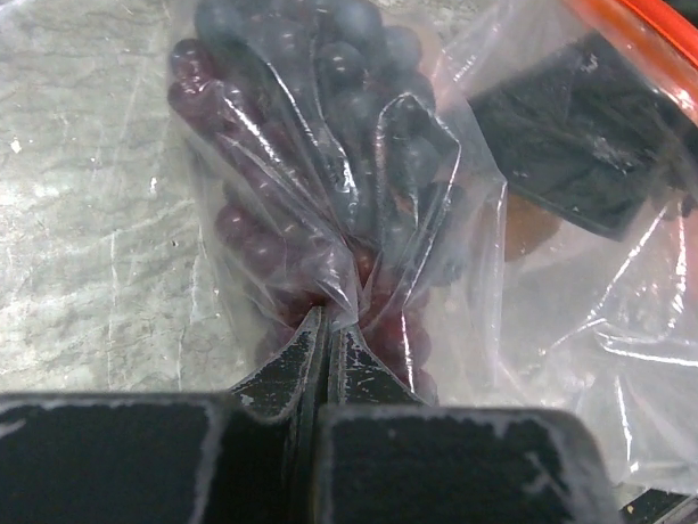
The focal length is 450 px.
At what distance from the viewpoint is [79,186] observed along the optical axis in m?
0.167

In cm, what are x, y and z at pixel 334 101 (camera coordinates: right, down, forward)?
(-0.5, -5.8, 16.3)

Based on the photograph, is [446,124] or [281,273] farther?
[446,124]

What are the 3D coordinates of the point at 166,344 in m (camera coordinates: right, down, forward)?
(-0.069, 0.031, 0.168)

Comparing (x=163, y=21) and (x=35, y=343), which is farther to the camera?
(x=163, y=21)

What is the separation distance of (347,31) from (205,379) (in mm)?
144

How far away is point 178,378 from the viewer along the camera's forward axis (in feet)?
0.547

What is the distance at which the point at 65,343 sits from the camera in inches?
6.04

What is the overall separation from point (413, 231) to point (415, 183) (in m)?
0.018

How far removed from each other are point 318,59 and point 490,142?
7.1cm

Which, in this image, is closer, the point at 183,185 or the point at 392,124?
the point at 392,124

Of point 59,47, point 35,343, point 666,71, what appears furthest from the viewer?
point 59,47

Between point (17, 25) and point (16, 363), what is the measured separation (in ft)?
0.420

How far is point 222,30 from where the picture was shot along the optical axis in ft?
0.559

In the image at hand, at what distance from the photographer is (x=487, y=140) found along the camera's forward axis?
0.547ft

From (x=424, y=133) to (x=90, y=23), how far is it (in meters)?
0.145

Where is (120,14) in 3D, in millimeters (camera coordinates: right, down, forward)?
(-98, -106, 191)

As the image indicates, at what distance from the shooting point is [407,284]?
0.499 ft

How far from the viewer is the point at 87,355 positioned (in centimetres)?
15.5

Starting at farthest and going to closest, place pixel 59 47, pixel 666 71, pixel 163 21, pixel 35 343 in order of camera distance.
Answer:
pixel 163 21 > pixel 59 47 > pixel 35 343 > pixel 666 71

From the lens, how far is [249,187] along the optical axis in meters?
0.159

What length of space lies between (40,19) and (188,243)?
104mm

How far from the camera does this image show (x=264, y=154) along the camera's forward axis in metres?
0.160
